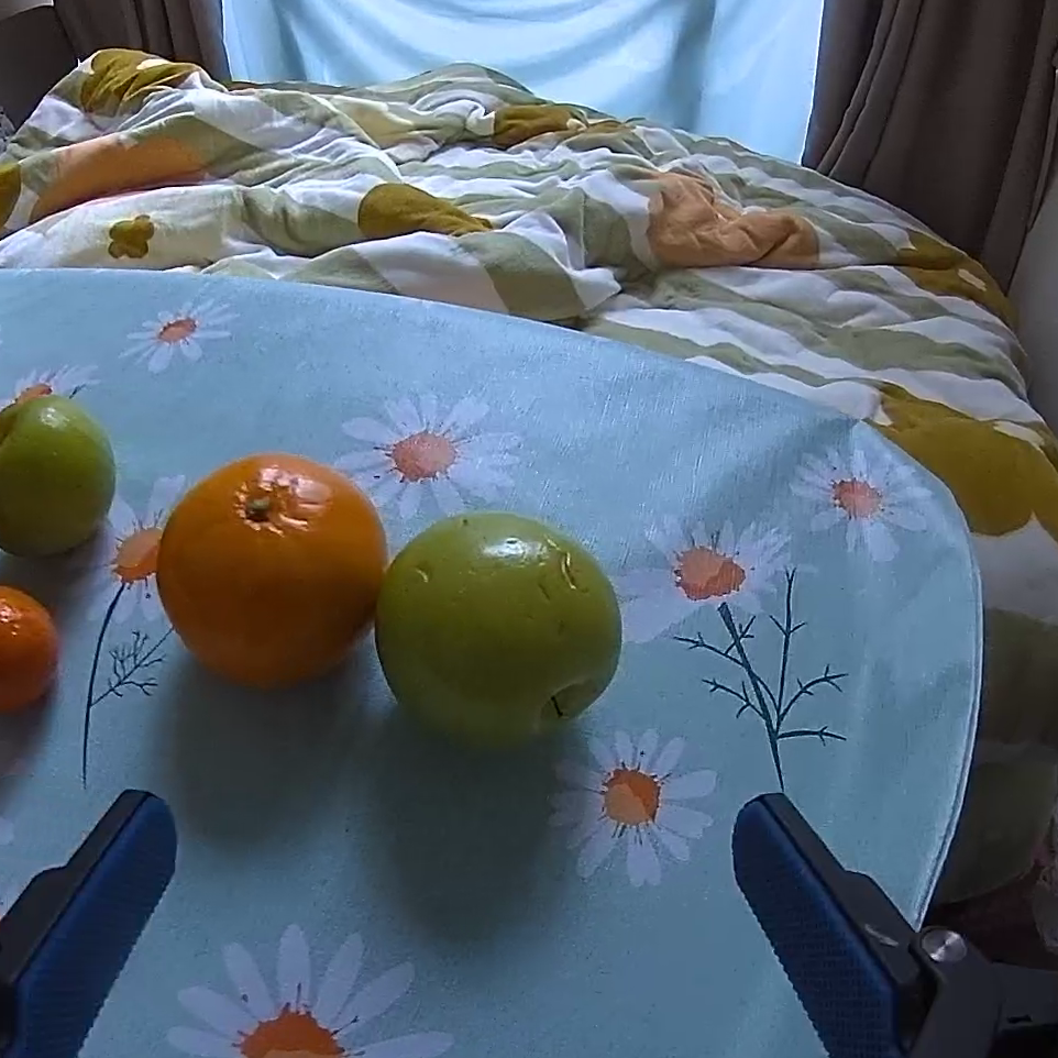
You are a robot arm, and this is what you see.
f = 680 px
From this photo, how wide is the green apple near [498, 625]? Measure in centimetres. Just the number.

5.2

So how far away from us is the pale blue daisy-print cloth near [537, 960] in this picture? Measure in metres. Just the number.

0.136

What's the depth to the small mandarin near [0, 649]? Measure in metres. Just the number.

0.152

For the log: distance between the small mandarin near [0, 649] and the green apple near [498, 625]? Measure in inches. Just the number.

5.2

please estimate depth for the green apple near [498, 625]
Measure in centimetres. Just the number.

13.0

